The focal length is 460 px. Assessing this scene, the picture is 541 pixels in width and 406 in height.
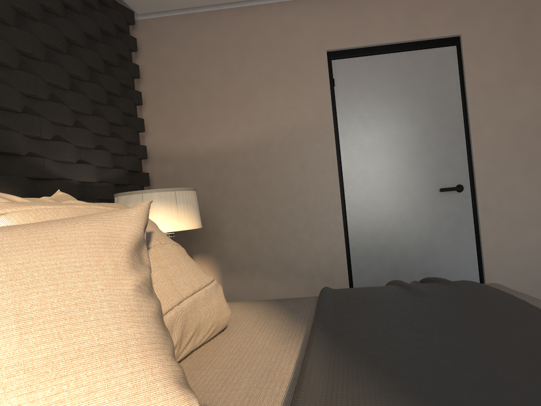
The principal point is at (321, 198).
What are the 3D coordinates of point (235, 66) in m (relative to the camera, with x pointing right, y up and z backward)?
(-0.66, 1.00, -3.54)

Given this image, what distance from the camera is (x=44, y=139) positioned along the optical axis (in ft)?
7.54

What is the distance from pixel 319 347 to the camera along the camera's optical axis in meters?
0.99

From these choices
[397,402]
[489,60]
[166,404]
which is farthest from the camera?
[489,60]

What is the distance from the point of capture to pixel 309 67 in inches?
138

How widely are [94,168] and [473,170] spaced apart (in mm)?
2561

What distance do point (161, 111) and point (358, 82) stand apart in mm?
1532

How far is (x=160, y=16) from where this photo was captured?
11.8ft

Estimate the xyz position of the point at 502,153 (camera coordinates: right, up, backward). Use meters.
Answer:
(1.33, 0.33, -3.40)

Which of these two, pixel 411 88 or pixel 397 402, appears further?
pixel 411 88

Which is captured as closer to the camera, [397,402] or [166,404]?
[166,404]

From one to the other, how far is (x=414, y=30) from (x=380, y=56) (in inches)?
12.2

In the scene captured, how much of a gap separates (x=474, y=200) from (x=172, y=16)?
8.82 feet

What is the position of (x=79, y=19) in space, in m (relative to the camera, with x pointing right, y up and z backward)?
(-1.42, 1.04, -2.72)

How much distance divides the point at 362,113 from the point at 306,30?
2.49 feet

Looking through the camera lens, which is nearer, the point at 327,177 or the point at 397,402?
the point at 397,402

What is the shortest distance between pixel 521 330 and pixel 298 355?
500 millimetres

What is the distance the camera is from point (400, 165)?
3.51 meters

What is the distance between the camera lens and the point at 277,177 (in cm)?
352

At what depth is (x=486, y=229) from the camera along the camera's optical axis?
3409mm

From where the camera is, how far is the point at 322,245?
3.49 meters

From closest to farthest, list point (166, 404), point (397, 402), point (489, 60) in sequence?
1. point (166, 404)
2. point (397, 402)
3. point (489, 60)

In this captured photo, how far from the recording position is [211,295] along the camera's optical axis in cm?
117
